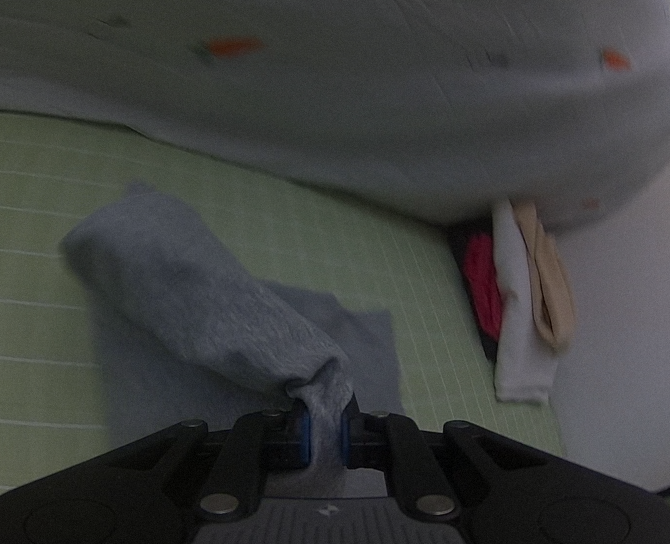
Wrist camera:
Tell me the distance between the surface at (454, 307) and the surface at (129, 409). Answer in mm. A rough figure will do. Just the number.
517
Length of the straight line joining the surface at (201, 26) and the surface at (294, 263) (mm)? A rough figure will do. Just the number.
283
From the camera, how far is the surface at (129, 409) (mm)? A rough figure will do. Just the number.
213
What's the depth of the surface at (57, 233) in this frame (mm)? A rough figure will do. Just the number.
256
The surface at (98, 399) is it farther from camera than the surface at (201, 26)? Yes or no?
no
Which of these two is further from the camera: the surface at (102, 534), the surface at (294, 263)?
surface at (294, 263)
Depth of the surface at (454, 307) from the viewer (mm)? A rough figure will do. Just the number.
596
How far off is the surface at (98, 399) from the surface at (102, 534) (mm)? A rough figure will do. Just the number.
223
